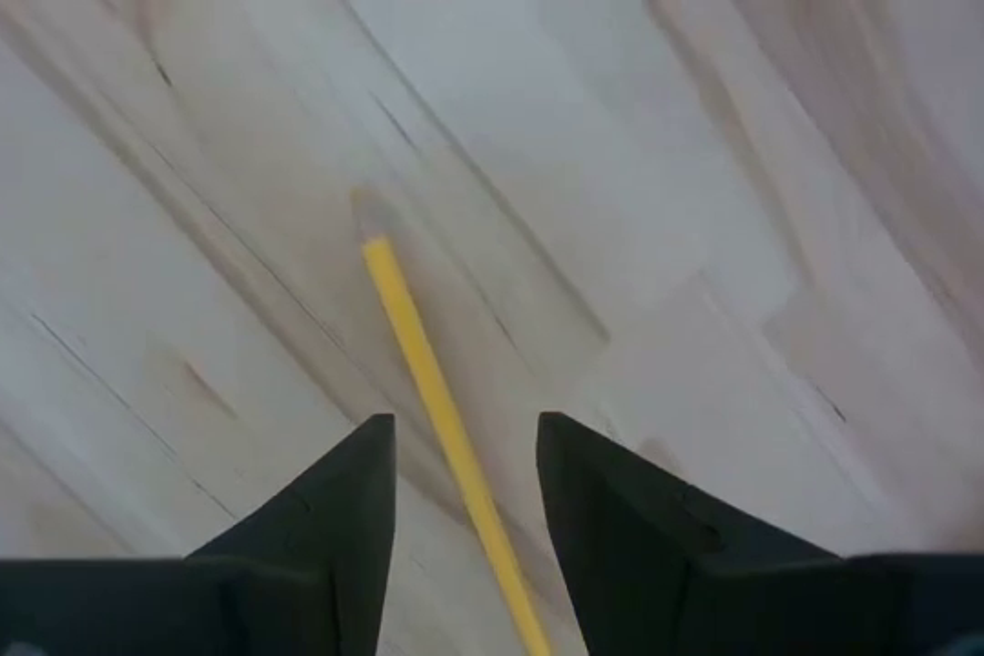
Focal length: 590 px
how far ahead of the gripper tips is the thin yellow pencil located at <436, 405> along its axis
(Unit: cm)
=> 5.6
